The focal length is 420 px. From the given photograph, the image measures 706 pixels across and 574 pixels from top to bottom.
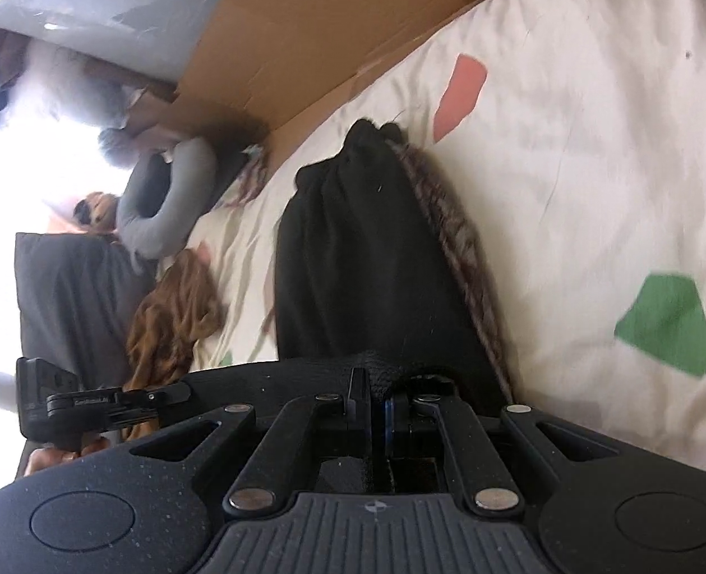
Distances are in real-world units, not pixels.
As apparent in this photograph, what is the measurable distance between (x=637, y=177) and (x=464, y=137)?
0.515 feet

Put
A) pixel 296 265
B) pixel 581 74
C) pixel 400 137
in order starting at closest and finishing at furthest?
pixel 581 74
pixel 400 137
pixel 296 265

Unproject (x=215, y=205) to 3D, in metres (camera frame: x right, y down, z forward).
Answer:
(-0.281, -0.164, 0.798)

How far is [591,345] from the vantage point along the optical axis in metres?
0.186

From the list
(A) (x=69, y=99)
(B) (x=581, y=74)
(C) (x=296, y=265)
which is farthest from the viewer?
(A) (x=69, y=99)

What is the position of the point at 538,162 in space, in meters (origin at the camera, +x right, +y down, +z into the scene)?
(0.119, -0.081, 0.241)

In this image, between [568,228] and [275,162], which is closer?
[568,228]

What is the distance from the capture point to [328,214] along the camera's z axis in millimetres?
382

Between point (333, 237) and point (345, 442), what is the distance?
287 mm

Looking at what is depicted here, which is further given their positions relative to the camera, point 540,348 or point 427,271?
point 427,271

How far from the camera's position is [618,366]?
17.0cm

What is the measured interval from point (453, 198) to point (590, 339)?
15.6 cm

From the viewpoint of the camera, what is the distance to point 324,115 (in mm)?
625

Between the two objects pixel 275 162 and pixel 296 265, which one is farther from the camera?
pixel 275 162

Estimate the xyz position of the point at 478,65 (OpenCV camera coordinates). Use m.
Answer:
(0.104, -0.188, 0.303)

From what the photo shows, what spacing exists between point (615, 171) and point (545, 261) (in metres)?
0.068

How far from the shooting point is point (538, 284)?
0.225 meters

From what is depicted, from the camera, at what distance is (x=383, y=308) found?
0.977ft

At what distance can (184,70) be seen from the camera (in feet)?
2.233

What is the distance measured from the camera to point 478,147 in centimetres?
29.1

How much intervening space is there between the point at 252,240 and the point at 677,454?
617 mm

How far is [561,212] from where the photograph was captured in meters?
0.220

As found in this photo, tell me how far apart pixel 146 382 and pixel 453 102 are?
0.757 metres
